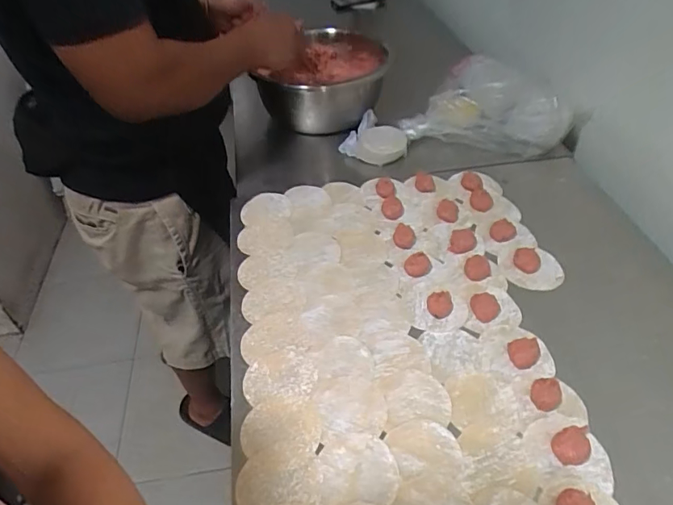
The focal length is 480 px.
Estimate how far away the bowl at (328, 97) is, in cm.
95.1
